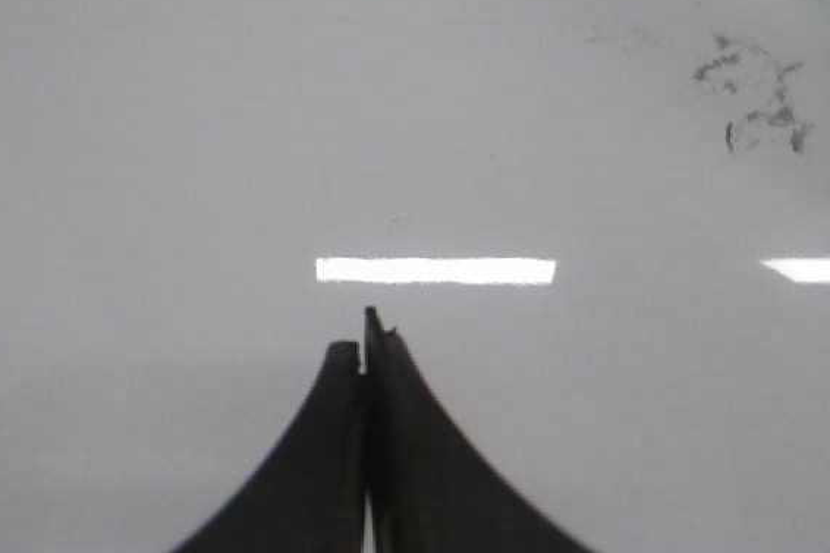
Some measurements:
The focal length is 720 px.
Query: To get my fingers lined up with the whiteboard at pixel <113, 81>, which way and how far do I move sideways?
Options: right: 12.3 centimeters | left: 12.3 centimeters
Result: left: 12.3 centimeters
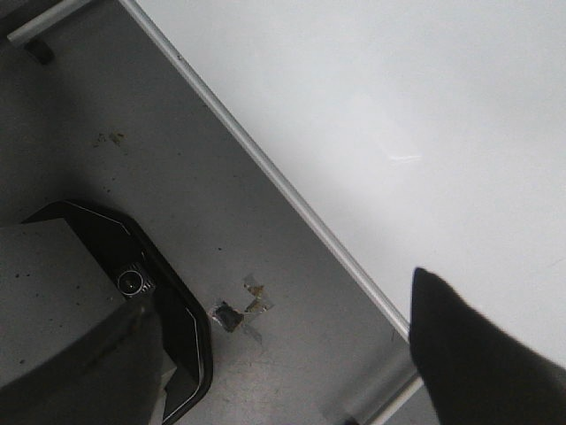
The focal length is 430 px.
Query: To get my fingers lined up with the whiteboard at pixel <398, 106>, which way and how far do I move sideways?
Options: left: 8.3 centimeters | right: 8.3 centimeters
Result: right: 8.3 centimeters
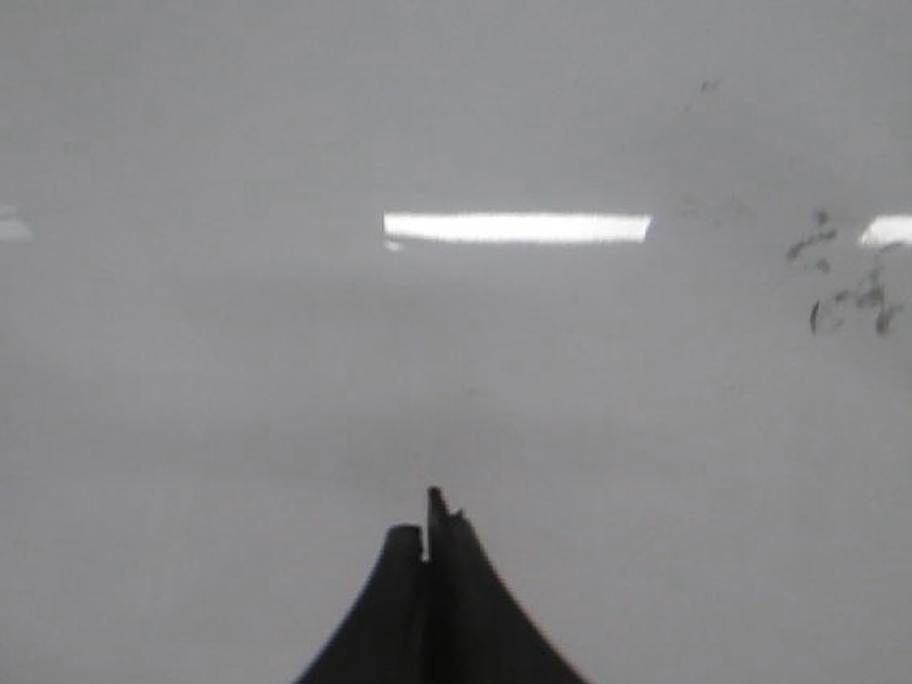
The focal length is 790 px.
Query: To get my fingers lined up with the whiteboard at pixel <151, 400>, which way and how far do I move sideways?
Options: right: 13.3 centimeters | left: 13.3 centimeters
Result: left: 13.3 centimeters
